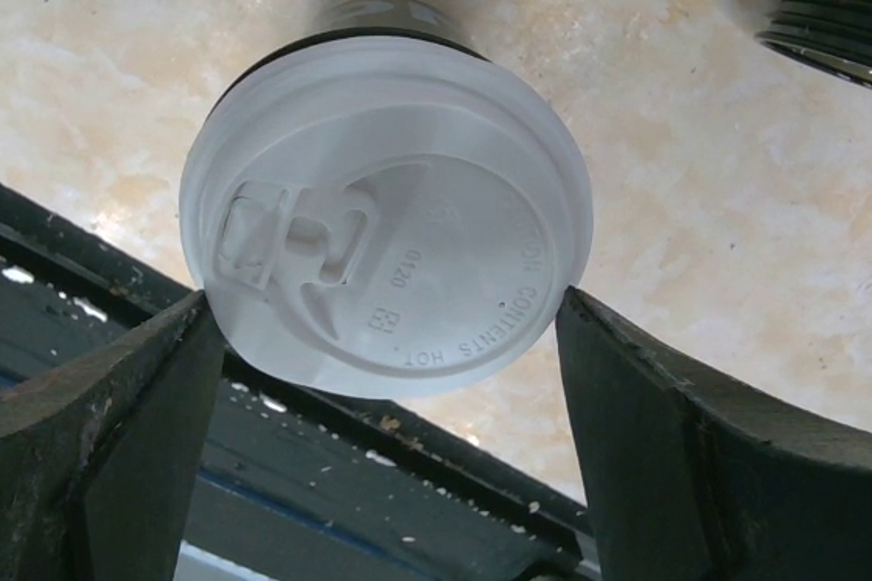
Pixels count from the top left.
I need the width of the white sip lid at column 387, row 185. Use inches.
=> 3
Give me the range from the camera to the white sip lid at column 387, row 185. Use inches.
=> 5
